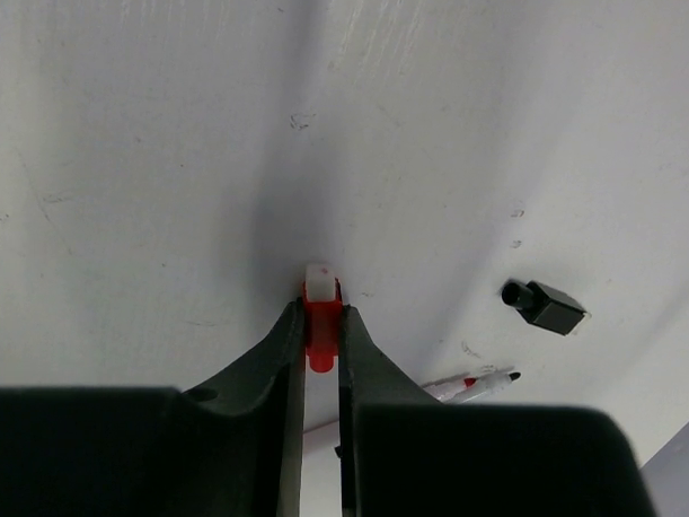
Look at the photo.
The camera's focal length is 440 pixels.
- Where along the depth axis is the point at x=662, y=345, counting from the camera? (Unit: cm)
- 21.5 centimetres.
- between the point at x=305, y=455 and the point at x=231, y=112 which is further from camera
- The point at x=305, y=455.
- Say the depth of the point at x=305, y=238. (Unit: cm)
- 13.7 centimetres.
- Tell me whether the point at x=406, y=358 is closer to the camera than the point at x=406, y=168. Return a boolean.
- False
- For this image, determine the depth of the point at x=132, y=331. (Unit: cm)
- 14.2 centimetres.
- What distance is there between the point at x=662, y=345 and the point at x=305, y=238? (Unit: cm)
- 19.3 centimetres.
